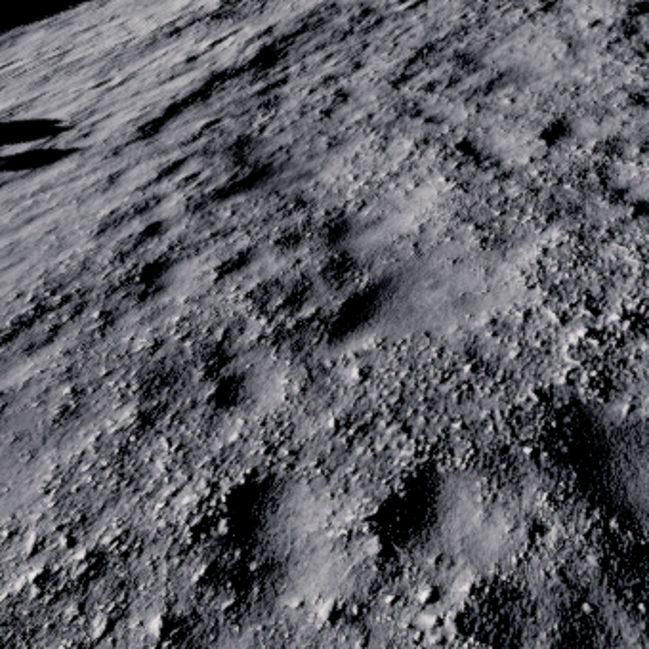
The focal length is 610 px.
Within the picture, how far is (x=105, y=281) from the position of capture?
7.31 meters

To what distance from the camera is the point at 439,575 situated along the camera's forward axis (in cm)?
307

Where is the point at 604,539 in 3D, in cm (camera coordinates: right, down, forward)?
(150, 115, 304)

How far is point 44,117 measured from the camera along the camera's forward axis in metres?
16.3

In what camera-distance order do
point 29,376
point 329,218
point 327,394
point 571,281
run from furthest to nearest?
1. point 329,218
2. point 29,376
3. point 571,281
4. point 327,394

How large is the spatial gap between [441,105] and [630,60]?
2576 mm

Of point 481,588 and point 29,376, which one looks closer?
point 481,588

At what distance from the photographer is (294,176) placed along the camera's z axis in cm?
881

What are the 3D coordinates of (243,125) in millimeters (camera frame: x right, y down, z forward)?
(-1360, -3300, 11509)

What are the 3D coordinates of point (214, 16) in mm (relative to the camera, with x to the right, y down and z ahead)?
(-3495, -9751, 22521)

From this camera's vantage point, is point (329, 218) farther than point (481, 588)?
Yes

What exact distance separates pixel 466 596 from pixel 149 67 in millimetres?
18211

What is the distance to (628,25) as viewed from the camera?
33.0ft

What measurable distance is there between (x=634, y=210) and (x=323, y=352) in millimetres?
3197

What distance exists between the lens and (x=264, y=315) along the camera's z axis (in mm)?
5841

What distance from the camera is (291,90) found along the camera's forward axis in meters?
12.5

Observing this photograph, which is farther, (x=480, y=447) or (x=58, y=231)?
(x=58, y=231)

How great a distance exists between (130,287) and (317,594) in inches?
188

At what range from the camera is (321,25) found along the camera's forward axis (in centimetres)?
1650

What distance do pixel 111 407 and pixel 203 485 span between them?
4.83 ft

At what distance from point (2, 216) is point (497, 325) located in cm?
851

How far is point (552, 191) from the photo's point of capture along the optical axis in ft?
21.3

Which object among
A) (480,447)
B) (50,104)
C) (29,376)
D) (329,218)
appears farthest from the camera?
(50,104)
